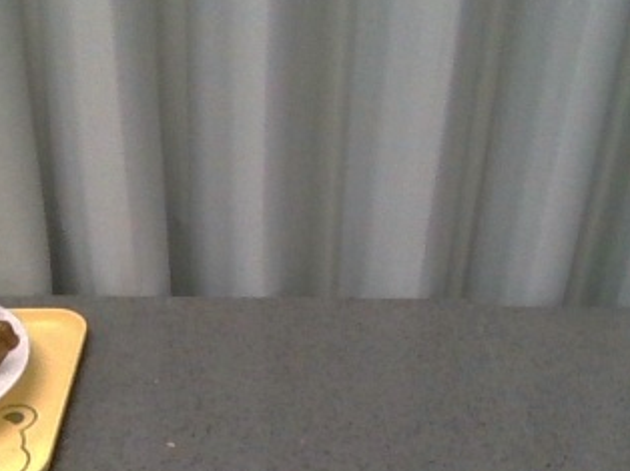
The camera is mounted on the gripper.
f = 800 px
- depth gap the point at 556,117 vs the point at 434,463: 17.0 centimeters
